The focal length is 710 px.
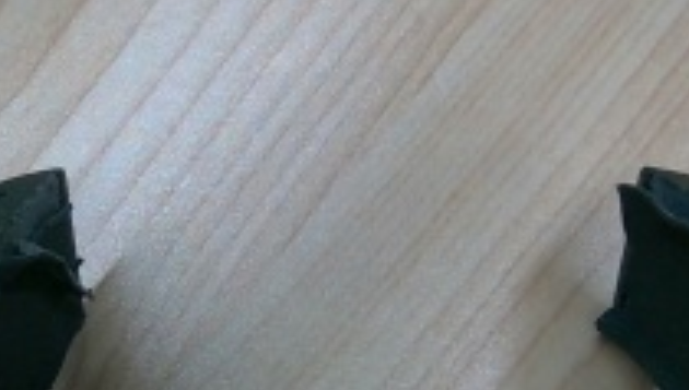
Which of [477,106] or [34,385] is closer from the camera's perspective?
[34,385]

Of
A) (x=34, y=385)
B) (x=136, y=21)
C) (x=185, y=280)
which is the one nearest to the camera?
(x=34, y=385)

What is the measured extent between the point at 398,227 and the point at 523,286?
0.065 feet

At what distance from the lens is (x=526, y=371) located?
3.84 inches

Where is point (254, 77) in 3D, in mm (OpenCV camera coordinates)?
(-15, -19, 117)

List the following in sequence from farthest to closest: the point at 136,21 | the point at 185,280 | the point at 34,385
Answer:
the point at 136,21 → the point at 185,280 → the point at 34,385

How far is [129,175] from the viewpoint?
0.11m

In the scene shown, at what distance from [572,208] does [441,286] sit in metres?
0.03

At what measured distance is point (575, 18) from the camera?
12.8cm

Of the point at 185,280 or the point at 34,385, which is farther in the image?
the point at 185,280

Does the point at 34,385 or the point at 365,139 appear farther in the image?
the point at 365,139

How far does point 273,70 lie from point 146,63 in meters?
0.02

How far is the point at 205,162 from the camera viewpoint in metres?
0.11

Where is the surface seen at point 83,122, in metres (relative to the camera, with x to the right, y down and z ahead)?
(-0.042, -0.011, 0.111)

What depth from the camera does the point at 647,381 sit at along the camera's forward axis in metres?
0.10

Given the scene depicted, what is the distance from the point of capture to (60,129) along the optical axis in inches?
4.34

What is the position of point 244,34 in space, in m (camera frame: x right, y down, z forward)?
(-0.017, -0.027, 0.121)

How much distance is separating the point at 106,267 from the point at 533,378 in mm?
62

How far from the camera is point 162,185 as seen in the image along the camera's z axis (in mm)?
107

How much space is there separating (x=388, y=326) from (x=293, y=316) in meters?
0.01

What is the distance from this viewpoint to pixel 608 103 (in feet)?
0.39

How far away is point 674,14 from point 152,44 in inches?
3.58

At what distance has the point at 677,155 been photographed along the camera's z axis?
11.6 cm
